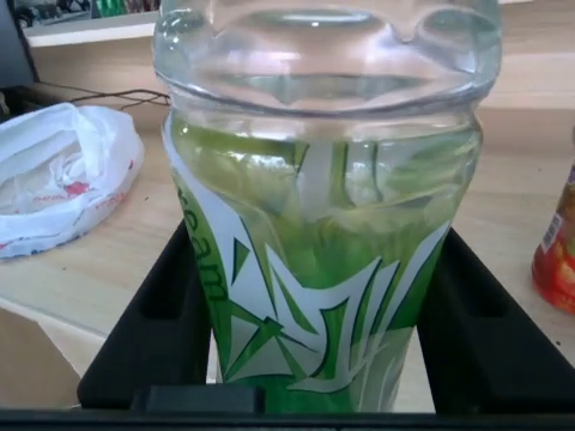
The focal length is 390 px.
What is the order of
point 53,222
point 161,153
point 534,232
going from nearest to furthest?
1. point 534,232
2. point 53,222
3. point 161,153

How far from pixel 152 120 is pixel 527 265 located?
645mm

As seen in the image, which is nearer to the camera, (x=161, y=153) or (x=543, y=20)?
(x=543, y=20)

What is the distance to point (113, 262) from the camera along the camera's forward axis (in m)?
0.427

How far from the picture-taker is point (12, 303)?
39.9 cm

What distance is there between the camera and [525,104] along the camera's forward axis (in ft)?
1.718

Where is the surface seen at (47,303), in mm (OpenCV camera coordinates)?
(-243, 89, 392)

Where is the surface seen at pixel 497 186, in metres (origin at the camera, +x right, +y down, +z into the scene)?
(0.219, -0.031, 0.413)

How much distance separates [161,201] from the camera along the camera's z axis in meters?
0.509

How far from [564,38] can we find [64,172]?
27.98 inches

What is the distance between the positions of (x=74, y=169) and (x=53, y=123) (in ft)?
0.270

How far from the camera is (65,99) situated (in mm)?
936

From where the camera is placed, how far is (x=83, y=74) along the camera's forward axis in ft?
2.832

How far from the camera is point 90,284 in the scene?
1.327ft

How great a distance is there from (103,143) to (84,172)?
0.111 metres

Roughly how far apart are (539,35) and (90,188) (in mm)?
627

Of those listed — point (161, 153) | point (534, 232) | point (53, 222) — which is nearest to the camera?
point (534, 232)

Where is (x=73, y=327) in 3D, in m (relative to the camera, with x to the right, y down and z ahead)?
(-0.198, 0.104, 0.359)

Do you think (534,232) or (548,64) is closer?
(534,232)

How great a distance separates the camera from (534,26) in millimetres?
470

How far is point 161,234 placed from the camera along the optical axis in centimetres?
45.5
